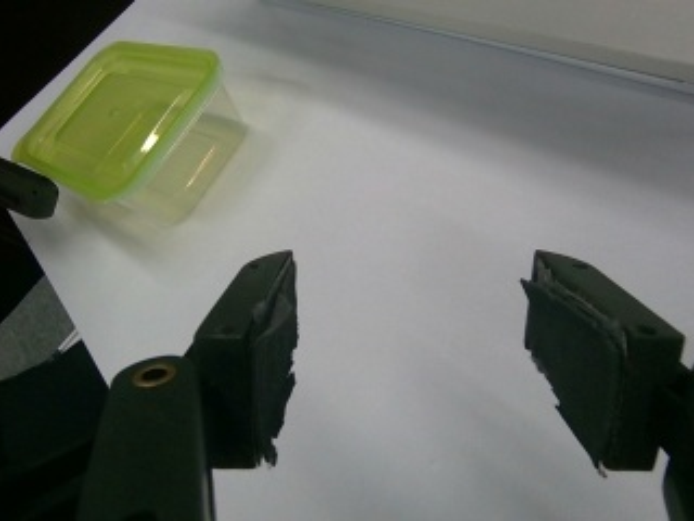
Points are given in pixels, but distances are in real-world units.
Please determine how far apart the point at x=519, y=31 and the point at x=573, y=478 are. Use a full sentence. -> The direct distance between the point at x=519, y=31 and the point at x=573, y=478 works out to 20.2 cm.
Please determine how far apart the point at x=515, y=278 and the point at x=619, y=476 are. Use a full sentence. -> The direct distance between the point at x=515, y=278 and the point at x=619, y=476 works out to 7.8 cm.
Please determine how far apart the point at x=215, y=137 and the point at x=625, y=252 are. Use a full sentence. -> The direct distance between the point at x=215, y=137 and the point at x=625, y=252 works out to 26.0 cm.
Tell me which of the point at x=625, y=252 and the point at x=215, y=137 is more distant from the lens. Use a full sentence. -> Of the point at x=625, y=252 and the point at x=215, y=137, the camera is farther from the point at x=215, y=137.
